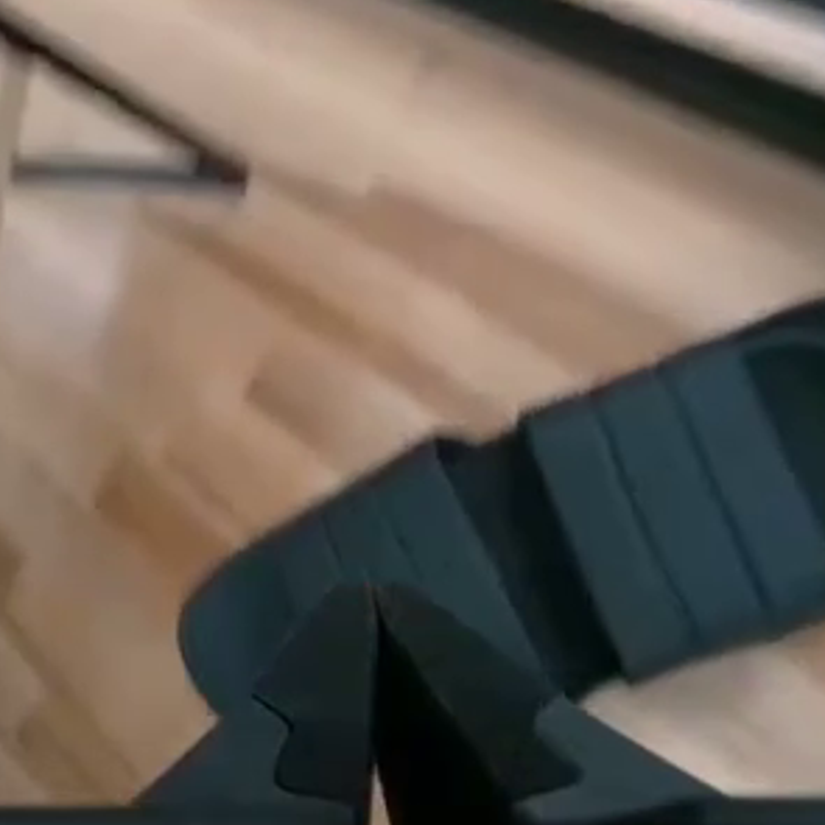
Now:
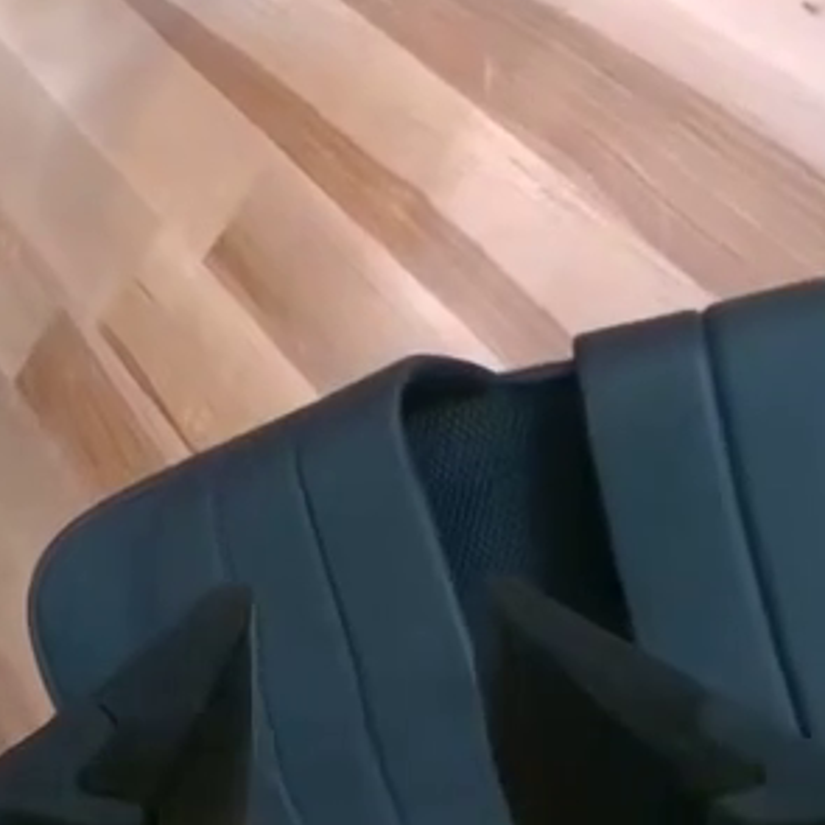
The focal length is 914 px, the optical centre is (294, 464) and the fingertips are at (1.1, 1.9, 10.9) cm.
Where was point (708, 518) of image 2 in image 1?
[614, 509]
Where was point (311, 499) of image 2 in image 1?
[396, 524]
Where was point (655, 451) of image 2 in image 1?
[581, 478]
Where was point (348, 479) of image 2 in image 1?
[417, 508]
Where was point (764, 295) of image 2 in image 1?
[620, 378]
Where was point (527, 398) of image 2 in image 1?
[494, 454]
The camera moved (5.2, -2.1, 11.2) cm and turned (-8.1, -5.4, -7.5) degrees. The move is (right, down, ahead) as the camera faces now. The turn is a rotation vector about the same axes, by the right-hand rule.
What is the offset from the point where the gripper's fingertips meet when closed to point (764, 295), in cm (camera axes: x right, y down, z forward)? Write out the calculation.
In image 1: (620, 378)
Lens distortion: small, but the point shifts too little to triangulate reliably
Depth ≈ 15.6 cm
Right of the camera = (x - centre x) × depth / focal length = (764 - 294) × 15.6 / 914 = 8.0 cm
Down from the camera = (y - centre y) × depth / focal length = (295 - 464) × 15.6 / 914 = -2.9 cm
From the fingertips = (right, down, depth) - fingertips = (8.0, -2.9, 15.6) - (1.1, 1.9, 10.9) = (6.9, -4.8, 4.7) cm
Would closing now pinch that exact spot? no
